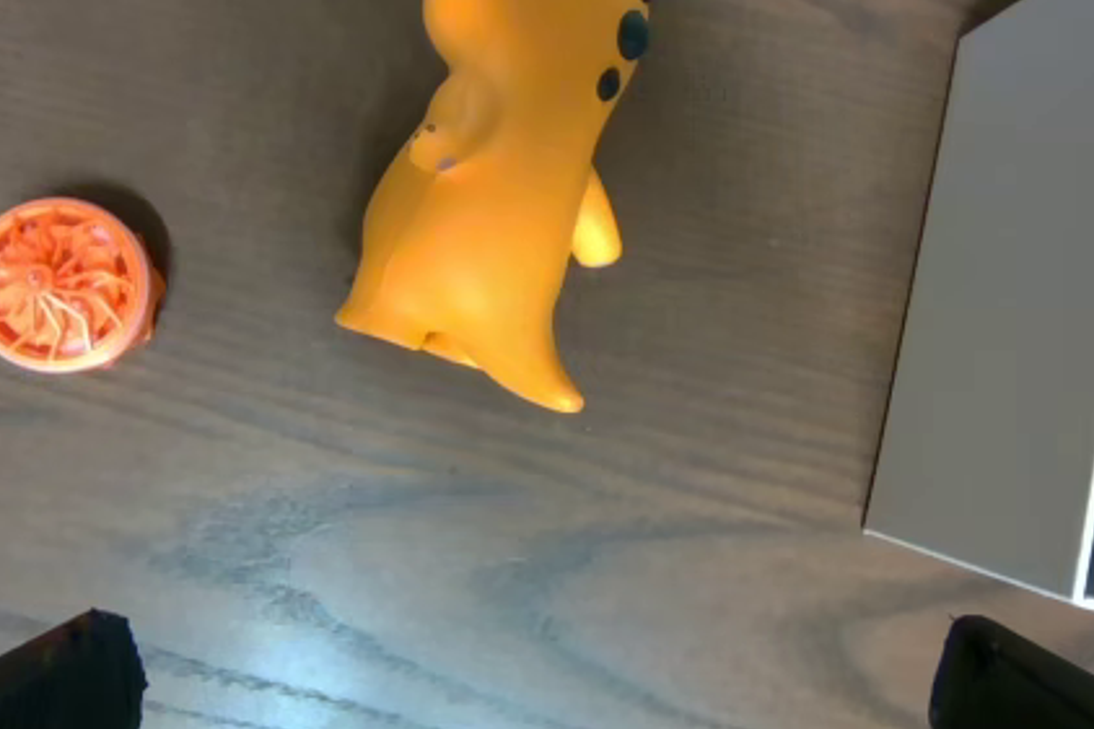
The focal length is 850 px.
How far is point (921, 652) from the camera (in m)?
0.305
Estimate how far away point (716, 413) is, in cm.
29.7
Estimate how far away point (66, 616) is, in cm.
26.9
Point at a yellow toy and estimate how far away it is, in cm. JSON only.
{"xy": [486, 206], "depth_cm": 22.1}
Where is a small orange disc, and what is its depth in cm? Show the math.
Location: (60, 271)
Edge pixels: (8, 210), (109, 361)
Size in pixels = √((109 − 8)² + (361 − 210)²) = 182 px
True size ≈ 5.3 cm
Distance from the camera = focal length × true size ÷ size in pixels = 850 × 5.3 ÷ 182 = 24.8 cm
